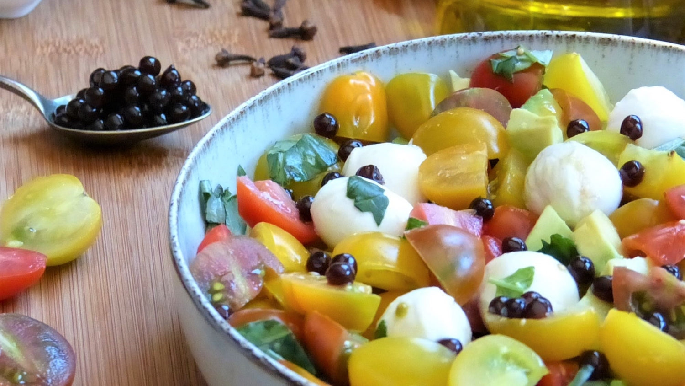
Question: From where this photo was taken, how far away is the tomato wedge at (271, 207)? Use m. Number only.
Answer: 0.288

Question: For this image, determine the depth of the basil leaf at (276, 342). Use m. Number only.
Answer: 0.246

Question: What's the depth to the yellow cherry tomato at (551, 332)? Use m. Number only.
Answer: 0.245

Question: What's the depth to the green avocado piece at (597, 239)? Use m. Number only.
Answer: 0.274

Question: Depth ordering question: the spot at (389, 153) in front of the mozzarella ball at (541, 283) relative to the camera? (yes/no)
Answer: No

